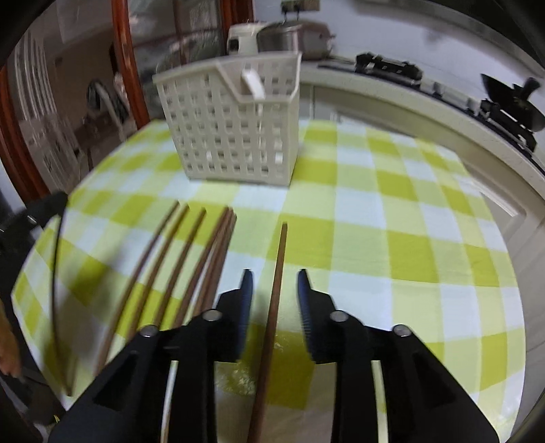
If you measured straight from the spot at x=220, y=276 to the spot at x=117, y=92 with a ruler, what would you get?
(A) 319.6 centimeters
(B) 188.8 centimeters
A

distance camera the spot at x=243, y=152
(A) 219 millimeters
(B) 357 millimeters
A

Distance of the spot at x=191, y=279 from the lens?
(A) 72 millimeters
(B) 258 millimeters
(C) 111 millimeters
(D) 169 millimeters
D

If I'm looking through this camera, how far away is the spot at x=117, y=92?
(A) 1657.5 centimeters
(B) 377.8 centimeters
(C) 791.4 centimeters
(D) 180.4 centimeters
D

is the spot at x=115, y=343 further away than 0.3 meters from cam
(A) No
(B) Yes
A

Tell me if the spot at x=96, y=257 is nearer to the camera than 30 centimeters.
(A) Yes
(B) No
A

